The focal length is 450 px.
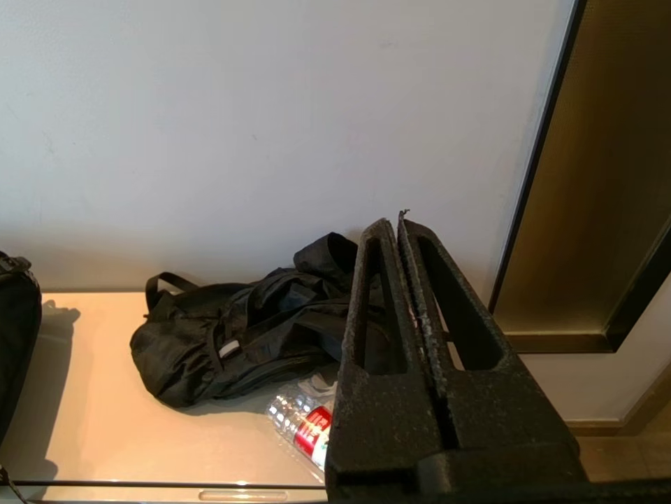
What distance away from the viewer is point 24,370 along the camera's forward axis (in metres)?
0.657

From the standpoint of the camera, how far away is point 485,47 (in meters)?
0.519

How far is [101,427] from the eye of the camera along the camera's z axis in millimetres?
680

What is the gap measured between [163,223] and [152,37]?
1.015ft

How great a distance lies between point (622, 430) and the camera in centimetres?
135.3

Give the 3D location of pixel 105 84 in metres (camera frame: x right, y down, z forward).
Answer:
(-0.295, -0.214, 0.572)

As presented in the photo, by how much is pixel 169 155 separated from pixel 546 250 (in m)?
0.636

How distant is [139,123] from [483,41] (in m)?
0.453

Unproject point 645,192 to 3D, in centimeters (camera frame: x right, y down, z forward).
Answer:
(47.0, -9.0, 67.5)

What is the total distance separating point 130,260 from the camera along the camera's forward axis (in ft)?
2.698

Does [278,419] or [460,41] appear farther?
[278,419]

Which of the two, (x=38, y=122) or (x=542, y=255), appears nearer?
(x=38, y=122)

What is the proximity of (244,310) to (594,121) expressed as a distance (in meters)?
0.556

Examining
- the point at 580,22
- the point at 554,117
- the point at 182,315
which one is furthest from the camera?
the point at 182,315

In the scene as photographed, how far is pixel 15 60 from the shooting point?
1.812 feet

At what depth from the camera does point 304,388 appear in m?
0.633

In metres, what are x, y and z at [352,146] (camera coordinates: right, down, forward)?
(0.024, -0.144, 0.623)

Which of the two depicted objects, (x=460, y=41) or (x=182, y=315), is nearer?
(x=460, y=41)

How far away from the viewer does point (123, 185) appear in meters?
0.693

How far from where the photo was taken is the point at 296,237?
2.484 ft

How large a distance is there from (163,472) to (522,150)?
0.675 m

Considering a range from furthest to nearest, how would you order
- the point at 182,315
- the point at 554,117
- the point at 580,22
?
the point at 182,315
the point at 554,117
the point at 580,22

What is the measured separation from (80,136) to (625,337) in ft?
3.454
